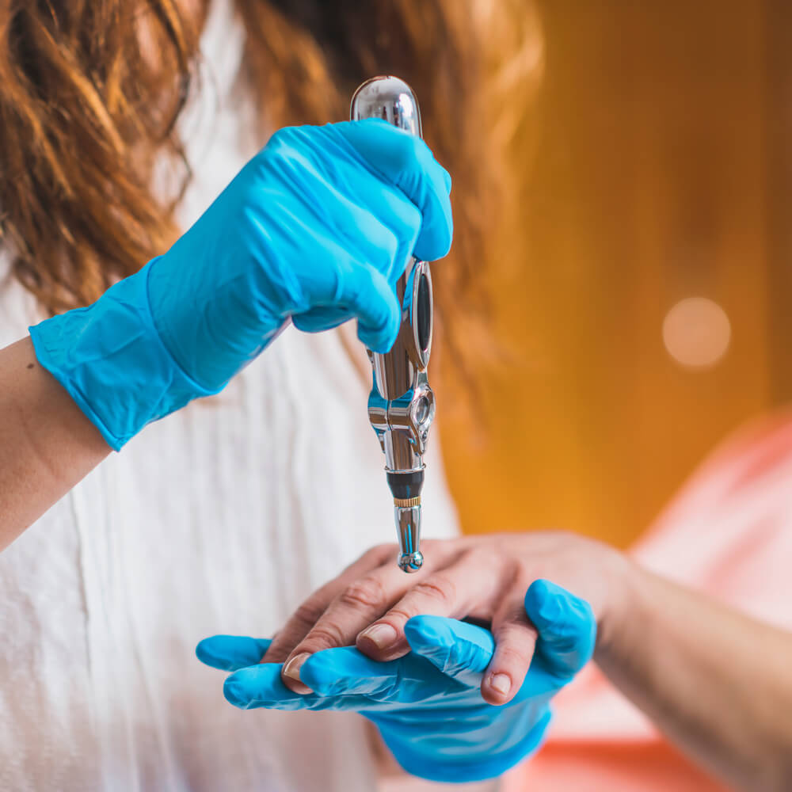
How far from the camera would you say the metal pen-like device is, in metres?
0.450 metres
Tell me the width of the metal pen-like device in the real world. Report lengths in metres.
0.025 metres
Determine the physical width of the blue latex glove located at (258, 272). Report lengths in metres.
0.087 metres
How long is the metal pen-like device from one end to the other, in metres?
0.204 metres
